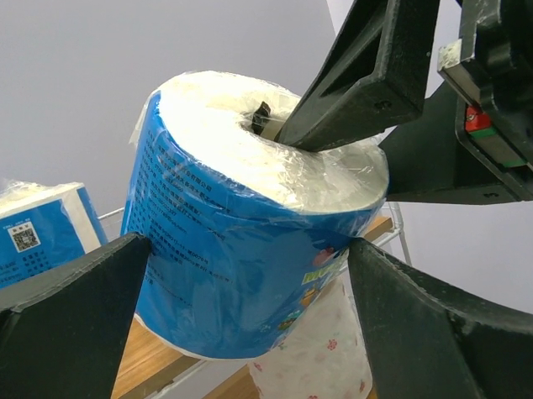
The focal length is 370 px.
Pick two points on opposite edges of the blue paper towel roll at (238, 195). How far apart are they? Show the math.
Physical size: about 13.0 cm
Opposite edges: (155, 333), (298, 97)
Size in the image = sqrt((298 - 155)^2 + (333 - 97)^2) = 276 px
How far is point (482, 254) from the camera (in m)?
0.59
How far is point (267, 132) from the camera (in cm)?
16.4
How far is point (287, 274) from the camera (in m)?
0.14
